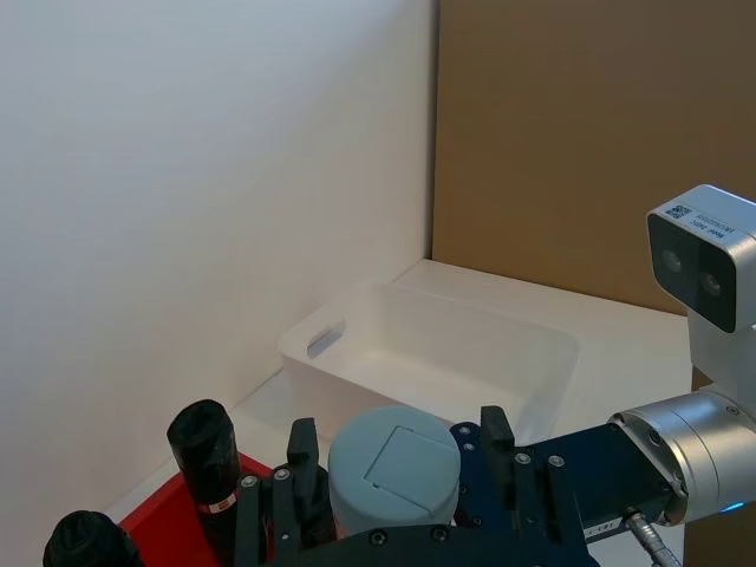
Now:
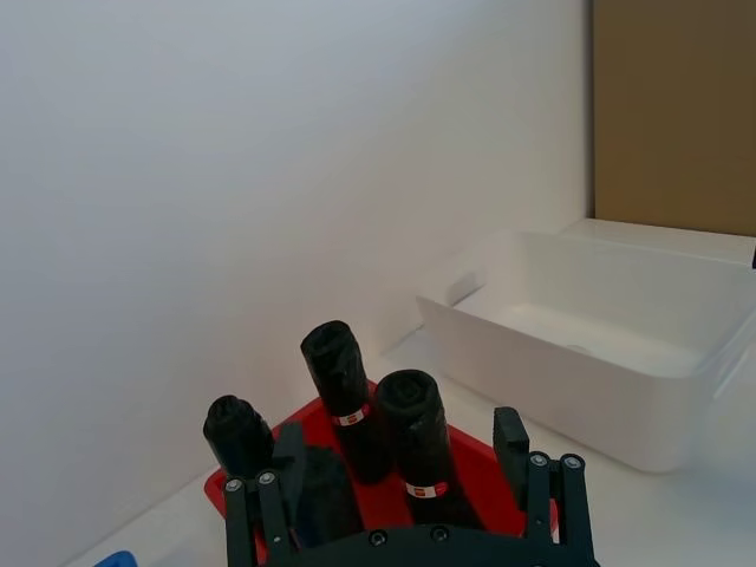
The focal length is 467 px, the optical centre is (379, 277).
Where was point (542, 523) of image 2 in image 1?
on the gripper
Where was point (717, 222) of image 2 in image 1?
[527, 273]
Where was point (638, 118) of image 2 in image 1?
[471, 178]
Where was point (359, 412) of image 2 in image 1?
[231, 497]
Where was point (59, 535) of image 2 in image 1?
out of view
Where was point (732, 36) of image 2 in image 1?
[543, 125]
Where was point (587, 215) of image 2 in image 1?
[425, 256]
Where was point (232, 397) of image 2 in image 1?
[82, 513]
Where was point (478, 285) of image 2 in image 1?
[337, 334]
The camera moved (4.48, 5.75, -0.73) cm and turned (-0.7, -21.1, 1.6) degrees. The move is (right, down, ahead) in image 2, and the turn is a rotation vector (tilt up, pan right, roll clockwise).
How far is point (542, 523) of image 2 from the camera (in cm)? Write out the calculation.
In image 1: it moves with the camera, so can't triangulate
Depth ≈ 13.9 cm
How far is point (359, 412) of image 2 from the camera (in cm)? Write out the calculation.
In image 1: (231, 497)
Lens distortion: small
Without the rotation = (231, 497) rotated by (0.7, 21.1, -1.6) degrees = (414, 482)
Disparity in y = 482 − 412 = 70 px
Pixels from centre = 482 − 277 = 205 px
Depth = (focal length × move down − pixels from centre × move ahead) ÷ disparity = (467 × 5.75 − 205 × (-0.73)) ÷ 70 = (2685.25 − (-149.65)) ÷ 70 = 2834.9 ÷ 70 = 40.5 cm
